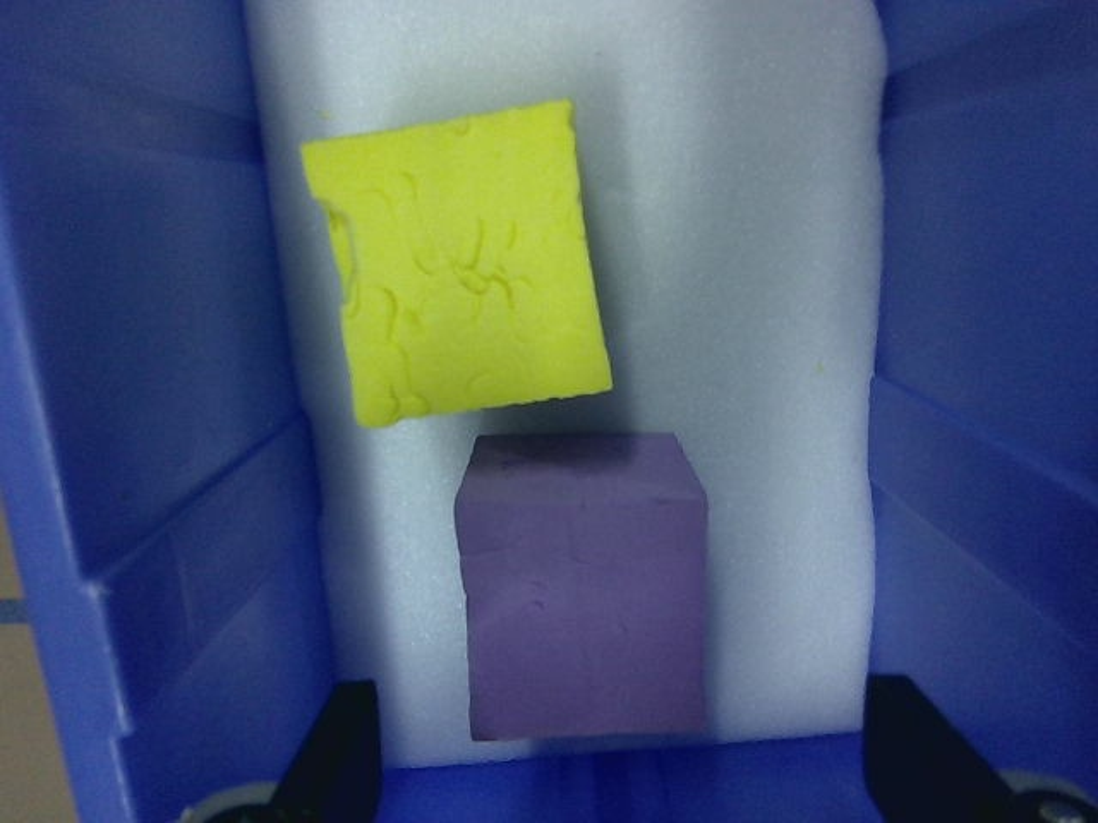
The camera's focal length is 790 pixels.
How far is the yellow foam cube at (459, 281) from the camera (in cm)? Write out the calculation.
Real size ≈ 6.2 cm
Edge pixels: (435, 122), (479, 408)
Size in pixels = √((479 − 435)² + (408 − 122)²) = 289 px
Depth = focal length × real size / size in pixels = 790 × 6.2 / 289 = 16.9 cm
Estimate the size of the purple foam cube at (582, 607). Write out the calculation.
Real size ≈ 8.2 cm
Edge pixels: (580, 434), (585, 737)
Size in pixels = √((585 − 580)² + (737 − 434)²) = 303 px
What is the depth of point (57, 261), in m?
0.138
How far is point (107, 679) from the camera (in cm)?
14.4
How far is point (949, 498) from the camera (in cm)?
20.0
